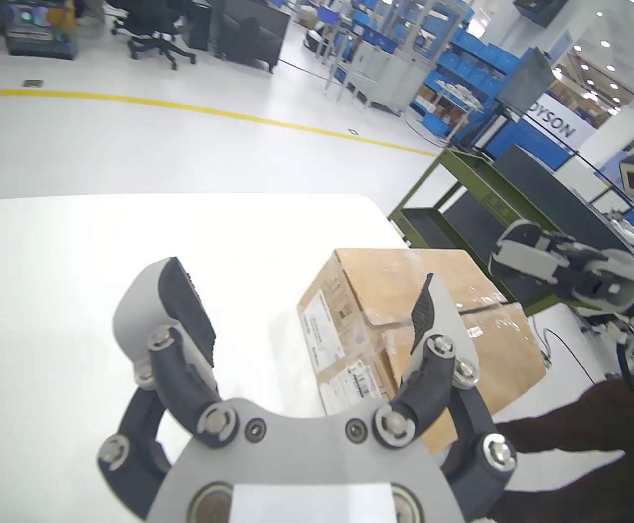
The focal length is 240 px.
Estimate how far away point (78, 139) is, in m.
1.258
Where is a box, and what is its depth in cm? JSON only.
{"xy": [355, 311], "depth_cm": 28.9}
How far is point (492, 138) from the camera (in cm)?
466.0
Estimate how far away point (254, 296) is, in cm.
42.4
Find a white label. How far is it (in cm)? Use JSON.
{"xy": [322, 338], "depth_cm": 35.5}
